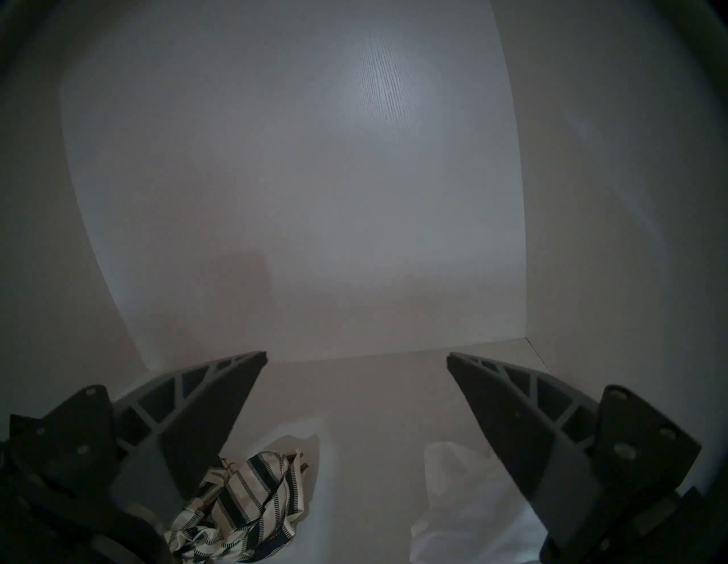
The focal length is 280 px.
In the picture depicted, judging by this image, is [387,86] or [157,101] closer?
[387,86]

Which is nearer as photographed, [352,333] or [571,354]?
[571,354]

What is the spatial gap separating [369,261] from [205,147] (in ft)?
1.180

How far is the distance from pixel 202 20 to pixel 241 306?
54.8 centimetres

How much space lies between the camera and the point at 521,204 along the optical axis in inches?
16.52

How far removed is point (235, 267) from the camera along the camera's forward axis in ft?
1.767

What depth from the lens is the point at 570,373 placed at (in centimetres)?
34.0

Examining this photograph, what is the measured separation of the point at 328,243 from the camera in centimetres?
49.2

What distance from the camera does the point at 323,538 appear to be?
0.252 meters

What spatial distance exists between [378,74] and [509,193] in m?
0.271

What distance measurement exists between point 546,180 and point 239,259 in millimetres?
529

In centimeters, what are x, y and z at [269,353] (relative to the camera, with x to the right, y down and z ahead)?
(-20.1, 17.0, 60.1)

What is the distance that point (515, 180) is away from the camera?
40.8 centimetres

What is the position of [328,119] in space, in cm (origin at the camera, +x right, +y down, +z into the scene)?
(-4.9, -24.9, 42.0)

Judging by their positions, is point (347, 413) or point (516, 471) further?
point (347, 413)

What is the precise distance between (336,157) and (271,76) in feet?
0.556

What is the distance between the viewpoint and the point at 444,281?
485mm

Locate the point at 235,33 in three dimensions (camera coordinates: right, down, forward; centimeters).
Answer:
(-20.7, -40.6, 38.5)

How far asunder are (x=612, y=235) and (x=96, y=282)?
0.972m

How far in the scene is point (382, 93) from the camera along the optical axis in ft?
1.294

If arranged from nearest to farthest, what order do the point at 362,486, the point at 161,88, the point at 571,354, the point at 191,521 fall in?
1. the point at 191,521
2. the point at 362,486
3. the point at 571,354
4. the point at 161,88

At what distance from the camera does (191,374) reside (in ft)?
0.252

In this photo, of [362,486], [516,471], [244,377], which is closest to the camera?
[516,471]
